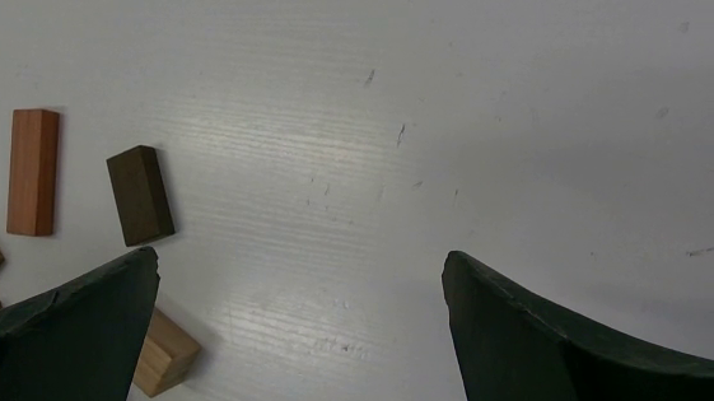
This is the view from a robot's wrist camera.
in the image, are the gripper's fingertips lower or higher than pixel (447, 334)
The gripper's fingertips are higher in the image.
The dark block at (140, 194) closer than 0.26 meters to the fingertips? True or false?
true
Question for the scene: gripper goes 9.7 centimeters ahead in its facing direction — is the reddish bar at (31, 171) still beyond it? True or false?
true
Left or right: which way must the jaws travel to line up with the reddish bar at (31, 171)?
That's left.
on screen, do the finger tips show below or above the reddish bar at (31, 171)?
In the photo, the finger tips are below the reddish bar at (31, 171).
